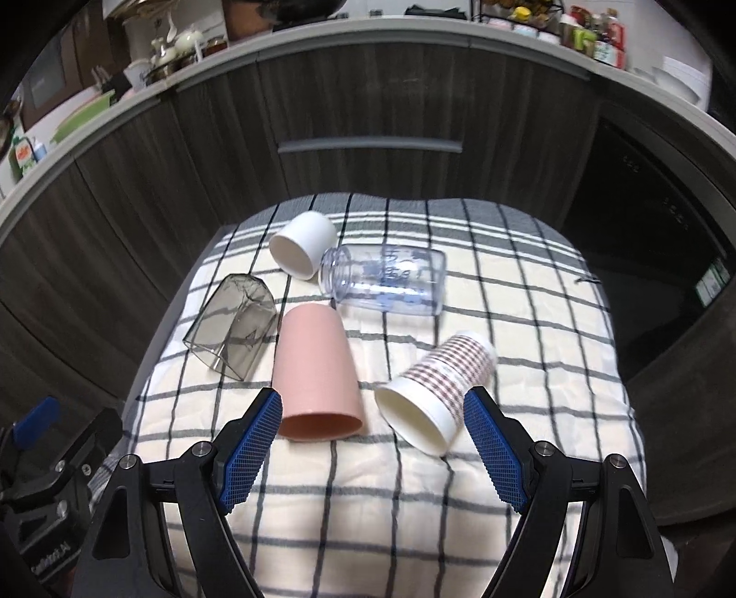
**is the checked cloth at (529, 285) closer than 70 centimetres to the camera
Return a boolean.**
true

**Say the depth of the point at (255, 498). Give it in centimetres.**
19.9

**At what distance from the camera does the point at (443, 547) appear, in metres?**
0.169

